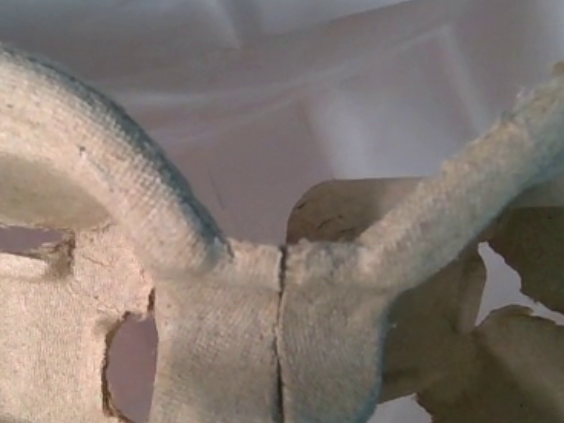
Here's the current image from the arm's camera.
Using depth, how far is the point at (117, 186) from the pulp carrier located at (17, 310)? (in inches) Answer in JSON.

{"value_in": 2.2}

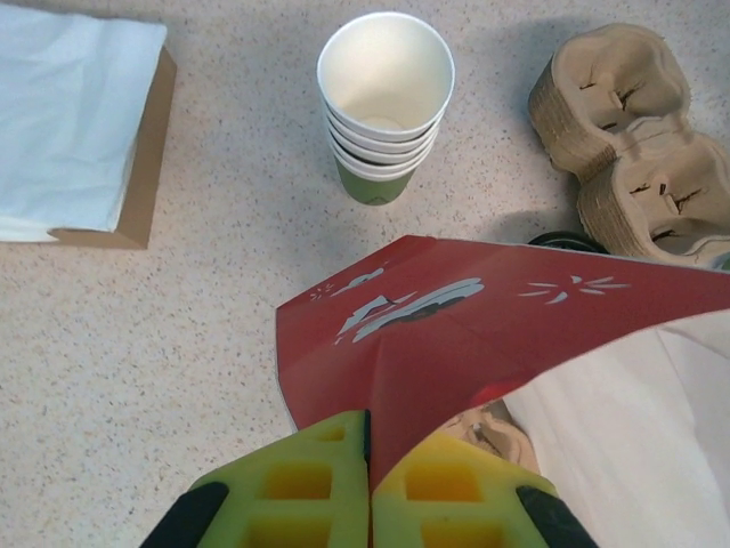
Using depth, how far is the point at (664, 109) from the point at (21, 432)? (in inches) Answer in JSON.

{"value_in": 24.8}

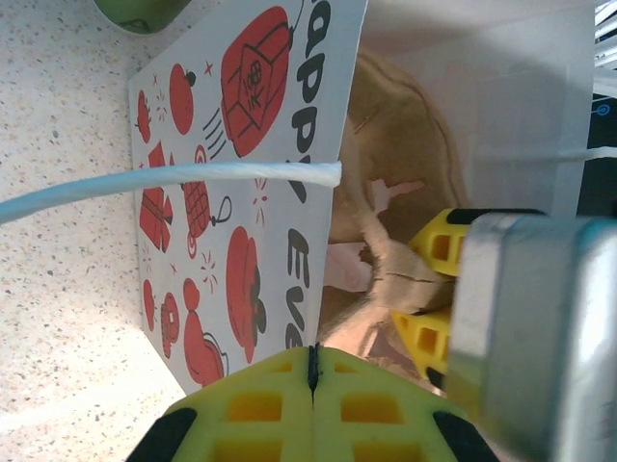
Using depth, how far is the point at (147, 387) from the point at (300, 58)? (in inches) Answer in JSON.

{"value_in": 12.3}

